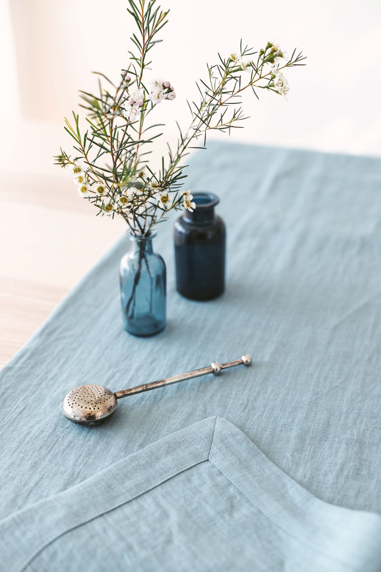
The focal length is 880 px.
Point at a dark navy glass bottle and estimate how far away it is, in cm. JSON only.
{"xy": [200, 250], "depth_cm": 73.3}
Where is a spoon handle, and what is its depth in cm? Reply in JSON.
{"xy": [183, 377], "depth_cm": 66.3}
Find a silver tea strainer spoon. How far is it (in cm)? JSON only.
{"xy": [105, 399], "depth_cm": 63.2}
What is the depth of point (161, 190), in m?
0.632
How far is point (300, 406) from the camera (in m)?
0.645
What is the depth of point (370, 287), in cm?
77.9
